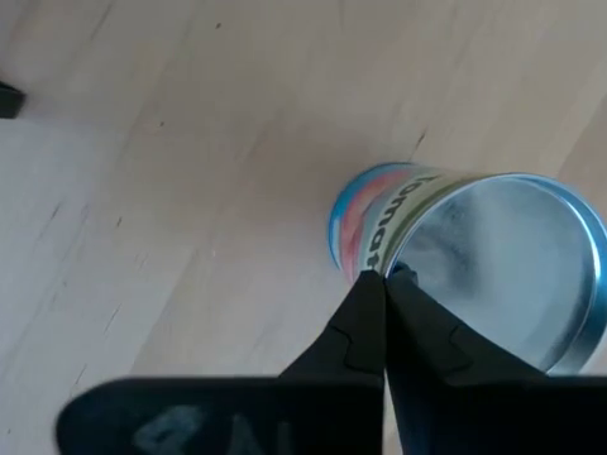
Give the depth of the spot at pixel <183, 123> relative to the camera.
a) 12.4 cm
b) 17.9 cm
b)
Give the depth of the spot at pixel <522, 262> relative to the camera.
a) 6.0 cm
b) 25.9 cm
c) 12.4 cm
c)
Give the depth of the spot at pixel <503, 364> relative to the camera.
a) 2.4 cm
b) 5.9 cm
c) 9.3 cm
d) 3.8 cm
b)
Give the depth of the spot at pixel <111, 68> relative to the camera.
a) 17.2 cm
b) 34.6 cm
a)
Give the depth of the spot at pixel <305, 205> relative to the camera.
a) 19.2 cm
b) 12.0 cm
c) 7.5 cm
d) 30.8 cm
a)
